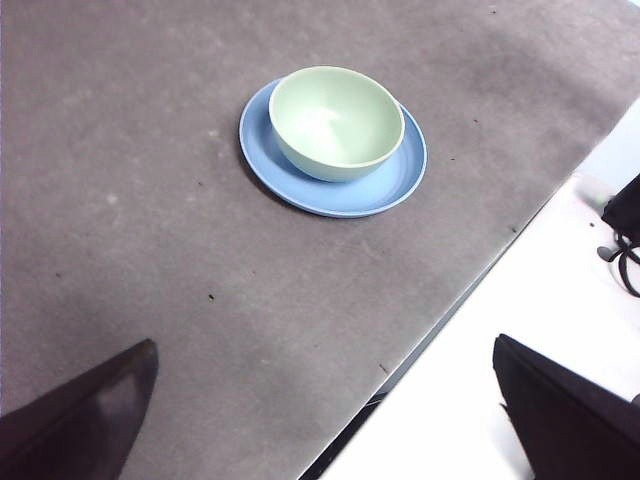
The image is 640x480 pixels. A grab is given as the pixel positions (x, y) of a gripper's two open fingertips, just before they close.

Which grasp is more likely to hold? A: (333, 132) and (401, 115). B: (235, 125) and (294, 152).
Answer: A

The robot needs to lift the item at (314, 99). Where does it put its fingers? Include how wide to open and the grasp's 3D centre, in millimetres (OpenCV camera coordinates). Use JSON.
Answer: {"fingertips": [[333, 136], [404, 155]], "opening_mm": 79, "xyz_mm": [44, -101, 485]}

